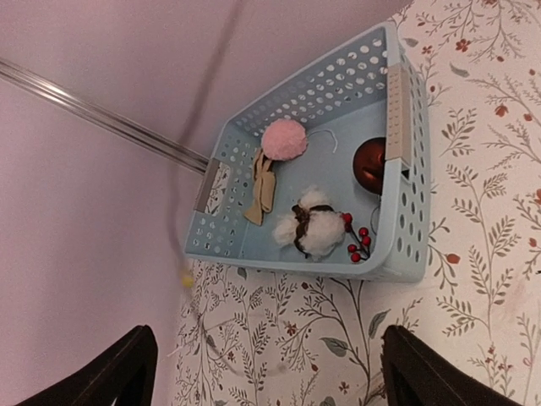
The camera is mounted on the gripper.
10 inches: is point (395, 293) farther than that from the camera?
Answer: No
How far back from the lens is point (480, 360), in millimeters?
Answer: 128 millimeters
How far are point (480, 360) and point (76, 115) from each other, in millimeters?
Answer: 758 millimeters
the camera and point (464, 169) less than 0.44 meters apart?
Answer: Yes
